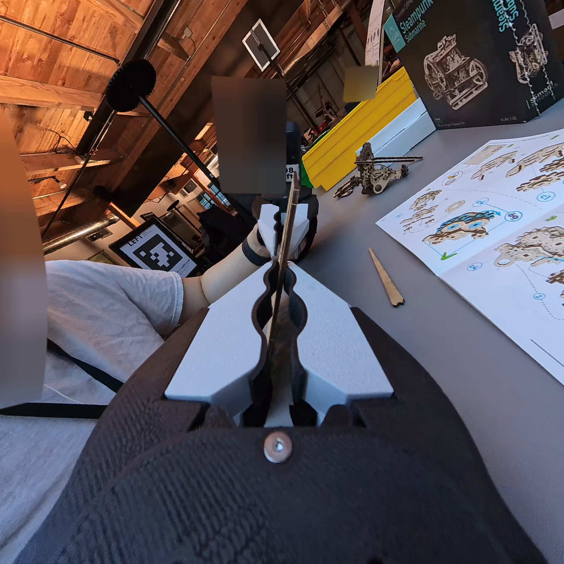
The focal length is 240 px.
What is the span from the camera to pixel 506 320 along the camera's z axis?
4.76 inches

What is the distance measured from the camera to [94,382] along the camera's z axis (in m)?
0.310

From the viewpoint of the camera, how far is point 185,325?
0.288 feet

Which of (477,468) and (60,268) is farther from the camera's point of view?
(60,268)

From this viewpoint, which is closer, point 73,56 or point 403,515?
point 403,515

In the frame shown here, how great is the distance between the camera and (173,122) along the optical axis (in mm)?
4818

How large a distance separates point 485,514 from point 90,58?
5.041 m

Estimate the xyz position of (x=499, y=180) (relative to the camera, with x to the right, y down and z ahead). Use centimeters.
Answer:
(17.5, -8.2, 19.1)

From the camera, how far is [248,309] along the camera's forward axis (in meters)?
0.095

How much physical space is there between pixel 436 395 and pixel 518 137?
30.2cm

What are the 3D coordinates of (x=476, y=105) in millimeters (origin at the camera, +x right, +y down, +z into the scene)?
(228, -207, 278)

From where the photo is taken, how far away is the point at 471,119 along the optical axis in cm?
30.4

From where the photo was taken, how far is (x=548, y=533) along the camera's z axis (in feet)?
0.238

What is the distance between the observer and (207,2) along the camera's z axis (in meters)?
3.753

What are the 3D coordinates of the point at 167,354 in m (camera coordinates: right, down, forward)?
(-0.037, 0.023, 0.076)

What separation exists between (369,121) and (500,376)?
0.614 meters

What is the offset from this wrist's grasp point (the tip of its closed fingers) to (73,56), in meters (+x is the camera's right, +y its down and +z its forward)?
(-2.606, -2.815, 2.811)

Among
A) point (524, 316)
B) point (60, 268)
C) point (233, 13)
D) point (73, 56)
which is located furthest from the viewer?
point (233, 13)

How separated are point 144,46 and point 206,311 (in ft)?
15.431

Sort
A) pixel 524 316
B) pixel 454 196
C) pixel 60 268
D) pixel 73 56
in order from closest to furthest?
pixel 524 316, pixel 454 196, pixel 60 268, pixel 73 56

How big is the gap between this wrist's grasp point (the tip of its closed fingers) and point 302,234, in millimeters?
135

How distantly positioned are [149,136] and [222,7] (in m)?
2.520

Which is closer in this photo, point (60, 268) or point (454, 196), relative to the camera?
point (454, 196)

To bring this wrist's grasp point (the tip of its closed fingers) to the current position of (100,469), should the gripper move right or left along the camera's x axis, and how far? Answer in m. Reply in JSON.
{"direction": "left", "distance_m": 0.037}

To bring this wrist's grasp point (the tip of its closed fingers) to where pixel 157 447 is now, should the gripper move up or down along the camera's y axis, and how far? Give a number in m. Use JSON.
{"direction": "down", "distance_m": 0.048}

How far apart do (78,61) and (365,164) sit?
469.9cm

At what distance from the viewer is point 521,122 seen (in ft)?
0.786
